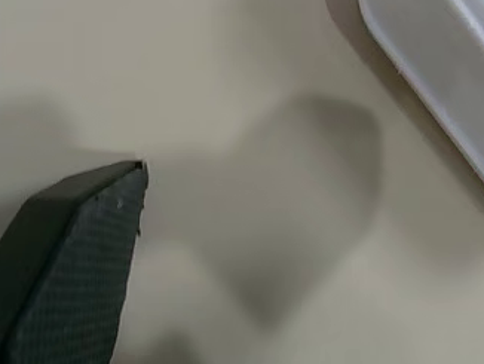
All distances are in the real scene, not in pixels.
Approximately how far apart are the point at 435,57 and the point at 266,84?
0.04 metres

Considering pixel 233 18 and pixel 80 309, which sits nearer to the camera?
pixel 80 309

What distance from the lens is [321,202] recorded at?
11.5 cm

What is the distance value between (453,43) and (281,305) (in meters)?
0.06

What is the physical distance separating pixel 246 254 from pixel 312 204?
1.7 cm

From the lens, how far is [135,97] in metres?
0.10

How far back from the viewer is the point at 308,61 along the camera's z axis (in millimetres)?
117

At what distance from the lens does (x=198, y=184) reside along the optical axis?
105mm

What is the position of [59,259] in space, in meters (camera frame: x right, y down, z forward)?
(-0.021, 0.009, 0.070)

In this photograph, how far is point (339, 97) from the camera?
0.12 meters

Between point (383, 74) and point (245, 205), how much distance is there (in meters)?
0.04

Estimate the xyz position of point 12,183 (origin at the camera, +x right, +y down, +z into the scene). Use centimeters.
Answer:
(-3.5, 0.0, 9.3)

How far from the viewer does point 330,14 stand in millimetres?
120

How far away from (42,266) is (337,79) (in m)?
0.07

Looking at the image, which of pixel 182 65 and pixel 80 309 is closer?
pixel 80 309

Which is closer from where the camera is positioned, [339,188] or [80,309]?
[80,309]

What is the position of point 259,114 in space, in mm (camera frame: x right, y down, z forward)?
(3, -13, 111)

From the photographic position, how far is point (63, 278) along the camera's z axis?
2.77 inches

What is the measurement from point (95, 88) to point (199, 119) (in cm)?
1.9

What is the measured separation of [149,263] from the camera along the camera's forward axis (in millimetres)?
100

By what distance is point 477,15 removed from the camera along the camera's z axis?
0.335 ft
